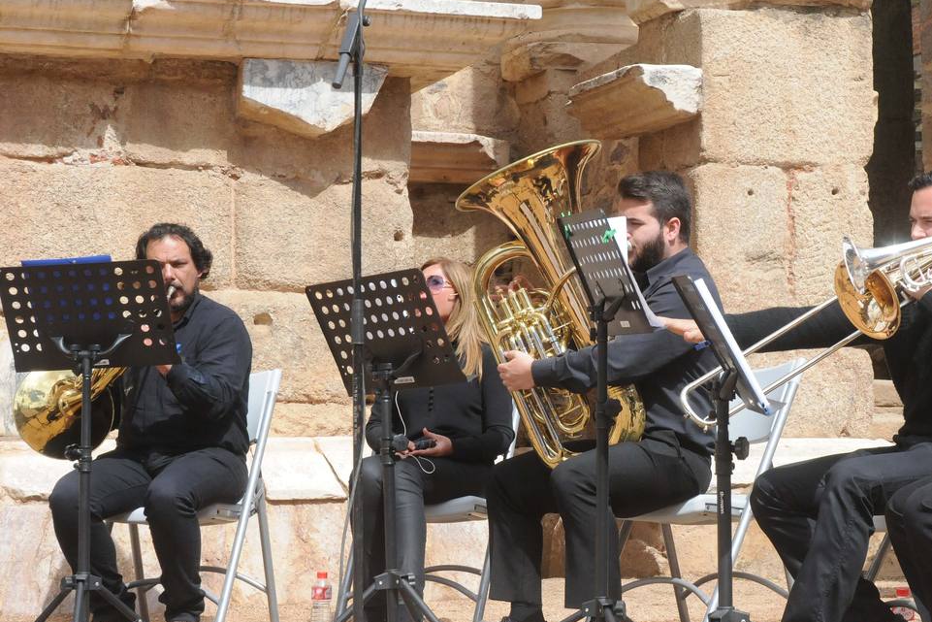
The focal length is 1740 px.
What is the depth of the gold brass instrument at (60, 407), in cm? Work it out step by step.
Opposite edges: (12, 413), (119, 413)
Real size: about 33.6 cm
Apparent size = 119 - 12 = 107 px
Depth = focal length * real size / apparent size = 1740 * 33.6 / 107 = 546.4 cm
